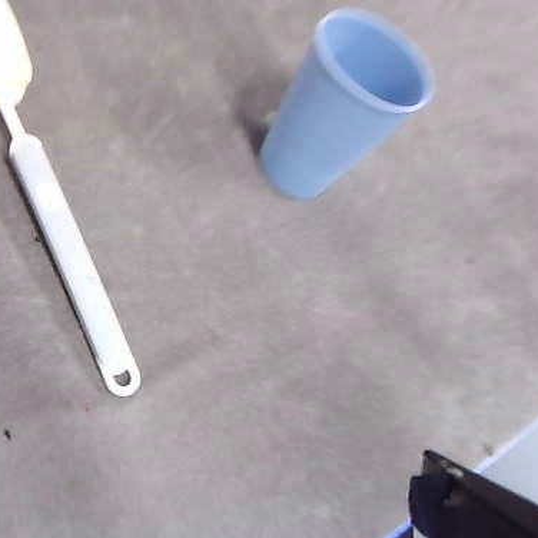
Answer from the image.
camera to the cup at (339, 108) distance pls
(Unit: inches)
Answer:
15.8
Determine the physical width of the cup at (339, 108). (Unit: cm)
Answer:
7.0
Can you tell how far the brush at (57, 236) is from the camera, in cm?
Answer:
37.4
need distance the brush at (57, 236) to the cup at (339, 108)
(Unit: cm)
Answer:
19.0
